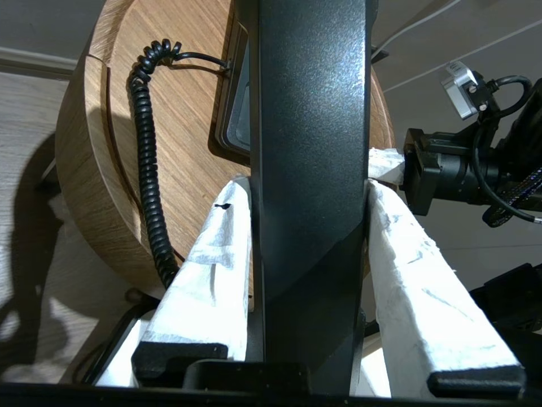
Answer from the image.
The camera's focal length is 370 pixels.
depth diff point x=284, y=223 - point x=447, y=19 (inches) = -27.0
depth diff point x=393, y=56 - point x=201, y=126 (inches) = 22.3
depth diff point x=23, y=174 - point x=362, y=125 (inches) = 26.2
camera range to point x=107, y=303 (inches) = 32.7
